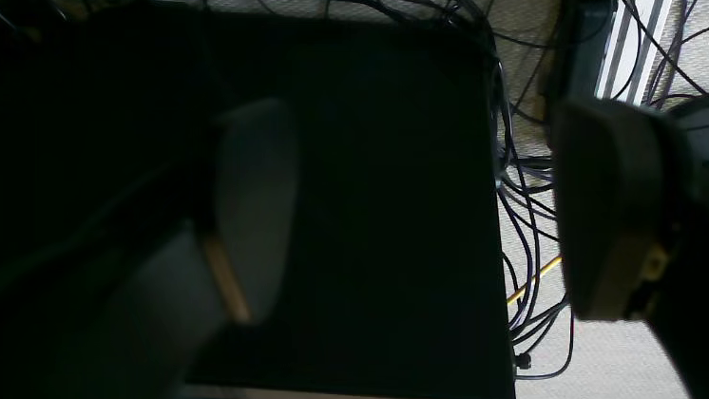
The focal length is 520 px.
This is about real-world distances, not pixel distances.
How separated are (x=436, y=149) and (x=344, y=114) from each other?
0.098m

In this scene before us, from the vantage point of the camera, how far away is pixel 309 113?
0.485 meters

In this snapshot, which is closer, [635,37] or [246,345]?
[246,345]

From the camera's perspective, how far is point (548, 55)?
0.623 m

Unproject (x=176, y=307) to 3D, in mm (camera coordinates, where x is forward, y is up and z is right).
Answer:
(85, -16, -26)

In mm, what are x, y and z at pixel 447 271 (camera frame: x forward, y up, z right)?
(337, -47, 61)

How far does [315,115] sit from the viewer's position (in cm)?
48.2

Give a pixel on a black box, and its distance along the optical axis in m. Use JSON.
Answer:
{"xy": [381, 197], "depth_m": 0.394}

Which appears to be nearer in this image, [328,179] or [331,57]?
[328,179]

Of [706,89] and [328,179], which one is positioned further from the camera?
[706,89]

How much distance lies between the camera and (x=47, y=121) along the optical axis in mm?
490

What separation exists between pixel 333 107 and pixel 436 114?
3.84 inches

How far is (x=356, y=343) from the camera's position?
303 millimetres

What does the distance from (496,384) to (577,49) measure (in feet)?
1.449

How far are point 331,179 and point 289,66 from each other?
19.8 centimetres

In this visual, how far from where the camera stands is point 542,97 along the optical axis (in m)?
0.658

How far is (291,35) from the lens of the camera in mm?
617

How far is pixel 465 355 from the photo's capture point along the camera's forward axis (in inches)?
11.47
